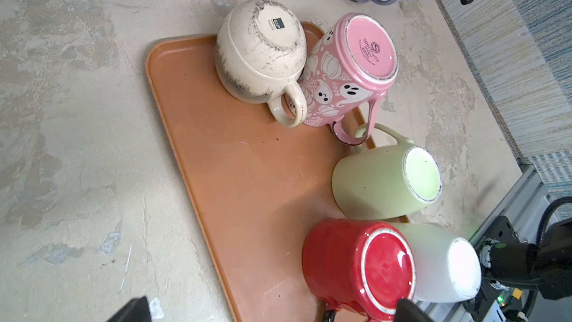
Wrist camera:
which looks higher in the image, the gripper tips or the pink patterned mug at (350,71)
The pink patterned mug at (350,71) is higher in the image.

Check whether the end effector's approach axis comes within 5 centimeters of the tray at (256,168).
No.

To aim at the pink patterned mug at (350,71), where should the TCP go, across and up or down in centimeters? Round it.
Right 8 centimeters; up 3 centimeters.

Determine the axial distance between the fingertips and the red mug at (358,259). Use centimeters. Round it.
About 10 centimeters.

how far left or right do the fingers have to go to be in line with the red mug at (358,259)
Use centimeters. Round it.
Right 8 centimeters.

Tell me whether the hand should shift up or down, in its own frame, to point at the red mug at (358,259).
Down.

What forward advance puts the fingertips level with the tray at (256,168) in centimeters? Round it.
About 20 centimeters.

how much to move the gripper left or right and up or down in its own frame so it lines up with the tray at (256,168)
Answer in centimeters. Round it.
Left 1 centimeter; down 8 centimeters.

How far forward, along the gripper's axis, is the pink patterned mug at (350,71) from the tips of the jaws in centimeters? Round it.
About 20 centimeters.

